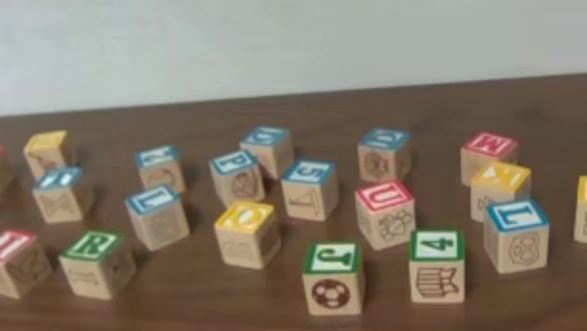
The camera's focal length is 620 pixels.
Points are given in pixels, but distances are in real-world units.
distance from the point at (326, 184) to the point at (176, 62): 282 mm
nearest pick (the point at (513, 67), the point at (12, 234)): The point at (12, 234)
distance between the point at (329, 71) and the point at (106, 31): 224 mm
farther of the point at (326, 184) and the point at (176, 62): The point at (176, 62)
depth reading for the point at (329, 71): 621 mm
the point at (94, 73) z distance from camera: 660 mm
